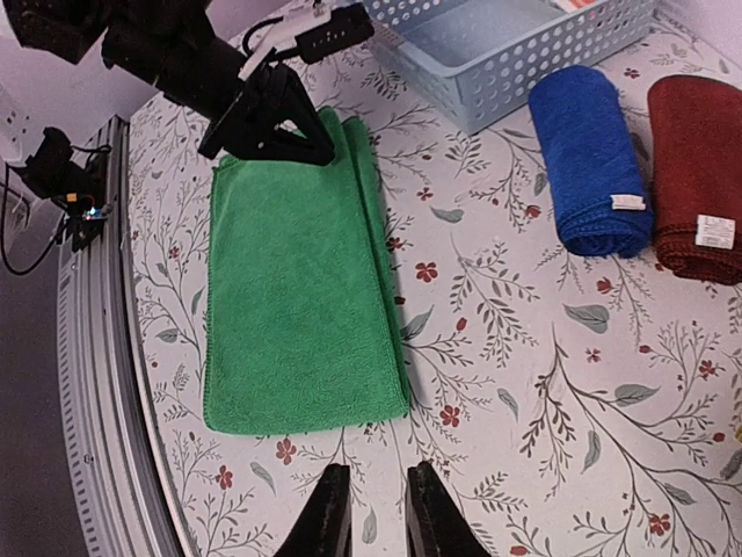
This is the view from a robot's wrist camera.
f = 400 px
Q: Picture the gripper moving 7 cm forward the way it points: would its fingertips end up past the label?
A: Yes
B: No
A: B
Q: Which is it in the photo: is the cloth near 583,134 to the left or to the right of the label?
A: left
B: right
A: A
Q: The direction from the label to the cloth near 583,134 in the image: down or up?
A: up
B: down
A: A
